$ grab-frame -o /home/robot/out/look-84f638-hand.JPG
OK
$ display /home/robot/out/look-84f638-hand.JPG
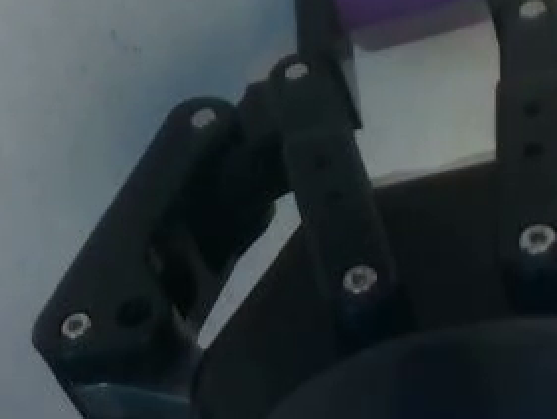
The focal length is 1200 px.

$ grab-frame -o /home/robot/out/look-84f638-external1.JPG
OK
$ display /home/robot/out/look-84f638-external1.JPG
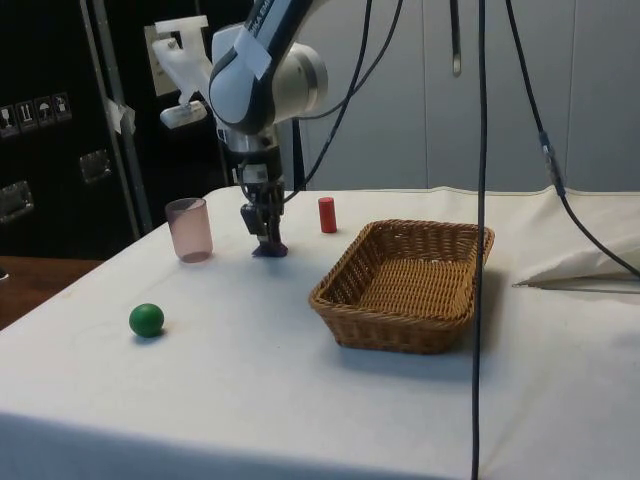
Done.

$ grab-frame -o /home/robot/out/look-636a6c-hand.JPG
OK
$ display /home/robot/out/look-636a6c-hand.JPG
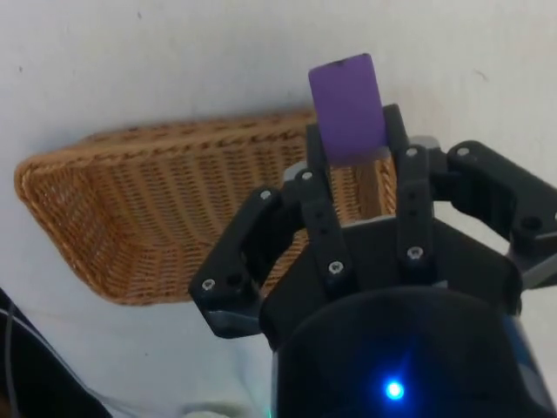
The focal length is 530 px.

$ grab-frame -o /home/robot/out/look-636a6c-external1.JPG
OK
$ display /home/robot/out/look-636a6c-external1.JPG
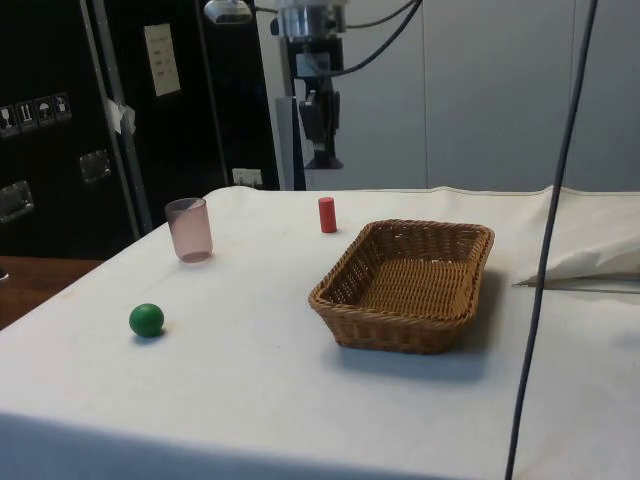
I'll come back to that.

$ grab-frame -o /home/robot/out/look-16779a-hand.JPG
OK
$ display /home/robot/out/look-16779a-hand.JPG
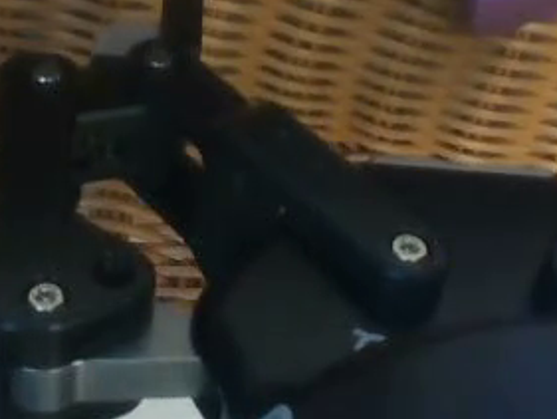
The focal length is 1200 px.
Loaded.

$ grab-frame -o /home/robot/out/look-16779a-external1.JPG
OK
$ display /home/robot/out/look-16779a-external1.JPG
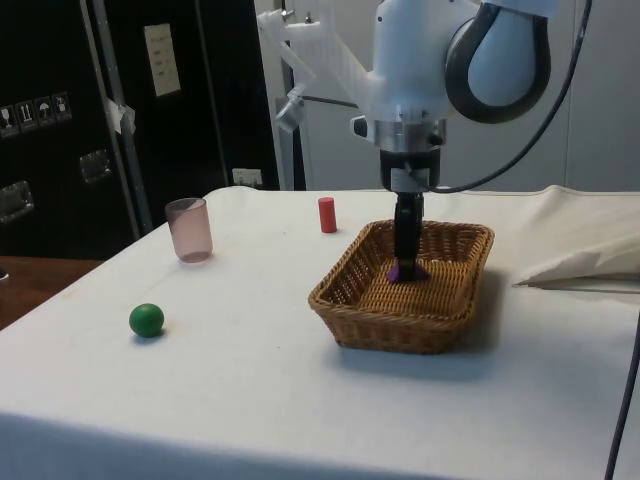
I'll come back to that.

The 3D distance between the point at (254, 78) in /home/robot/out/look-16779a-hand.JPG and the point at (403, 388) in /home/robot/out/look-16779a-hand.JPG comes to 189 millimeters.
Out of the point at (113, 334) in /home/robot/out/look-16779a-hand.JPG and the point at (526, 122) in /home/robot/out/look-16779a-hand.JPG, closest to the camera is the point at (113, 334) in /home/robot/out/look-16779a-hand.JPG.
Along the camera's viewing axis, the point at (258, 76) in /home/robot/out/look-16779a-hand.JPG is 298 millimeters out.
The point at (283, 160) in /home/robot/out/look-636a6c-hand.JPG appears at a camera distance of 452 millimeters.
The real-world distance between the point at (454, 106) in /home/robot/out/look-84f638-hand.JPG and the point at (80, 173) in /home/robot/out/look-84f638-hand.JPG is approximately 94 millimeters.
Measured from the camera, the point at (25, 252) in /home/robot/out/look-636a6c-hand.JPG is 572 millimeters away.
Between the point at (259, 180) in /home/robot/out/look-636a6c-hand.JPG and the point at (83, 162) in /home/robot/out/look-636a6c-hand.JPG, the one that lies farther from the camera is the point at (259, 180) in /home/robot/out/look-636a6c-hand.JPG.
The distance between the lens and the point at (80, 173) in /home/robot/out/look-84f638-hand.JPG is 301 millimeters.
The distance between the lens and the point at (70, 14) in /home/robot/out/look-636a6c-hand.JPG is 389 millimeters.
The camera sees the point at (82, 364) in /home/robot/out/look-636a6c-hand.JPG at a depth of 720 millimeters.
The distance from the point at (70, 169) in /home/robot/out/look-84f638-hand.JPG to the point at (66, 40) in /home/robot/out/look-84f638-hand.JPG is 39 millimeters.
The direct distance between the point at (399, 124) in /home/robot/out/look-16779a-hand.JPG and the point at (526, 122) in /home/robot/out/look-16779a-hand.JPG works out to 33 millimeters.
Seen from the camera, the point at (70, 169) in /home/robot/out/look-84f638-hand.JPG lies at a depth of 299 millimeters.
